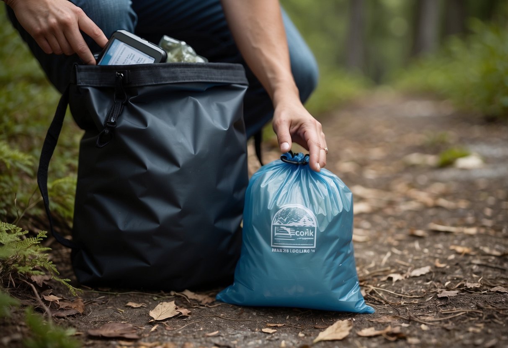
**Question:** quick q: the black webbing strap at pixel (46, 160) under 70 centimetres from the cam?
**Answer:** No.

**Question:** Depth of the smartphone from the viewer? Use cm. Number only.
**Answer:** 122.1

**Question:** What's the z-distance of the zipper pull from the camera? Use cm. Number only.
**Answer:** 115.5

